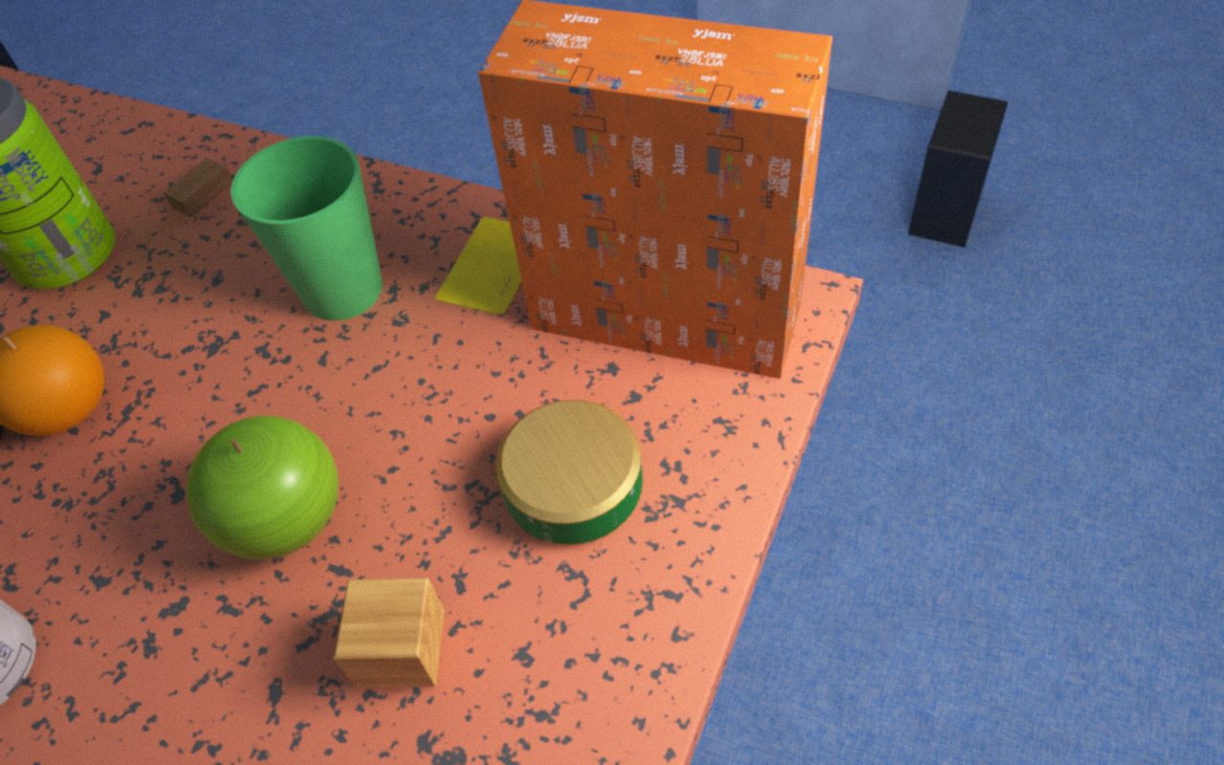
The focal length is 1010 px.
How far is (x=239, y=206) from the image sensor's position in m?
0.63

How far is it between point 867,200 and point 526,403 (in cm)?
157.5

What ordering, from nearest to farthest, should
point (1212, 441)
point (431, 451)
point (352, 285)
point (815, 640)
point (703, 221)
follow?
point (703, 221) → point (431, 451) → point (352, 285) → point (815, 640) → point (1212, 441)

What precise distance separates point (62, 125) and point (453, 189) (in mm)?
366

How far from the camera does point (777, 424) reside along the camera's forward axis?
2.070ft

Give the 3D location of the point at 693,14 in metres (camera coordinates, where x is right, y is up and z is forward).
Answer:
(0.202, 0.910, 2.496)

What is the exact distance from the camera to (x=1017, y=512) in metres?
1.62

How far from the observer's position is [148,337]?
71.3cm

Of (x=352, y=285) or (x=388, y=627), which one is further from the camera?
(x=352, y=285)

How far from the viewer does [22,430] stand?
63.5 centimetres

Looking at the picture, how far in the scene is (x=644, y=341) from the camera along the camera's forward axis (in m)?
0.66

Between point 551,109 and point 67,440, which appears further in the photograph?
point 67,440

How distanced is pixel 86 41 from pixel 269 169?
237.7cm

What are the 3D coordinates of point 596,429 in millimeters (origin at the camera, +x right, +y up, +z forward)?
(-9, -28, 596)

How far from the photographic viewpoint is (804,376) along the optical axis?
0.65 metres

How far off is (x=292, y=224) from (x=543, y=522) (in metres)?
0.24

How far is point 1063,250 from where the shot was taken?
76.68 inches
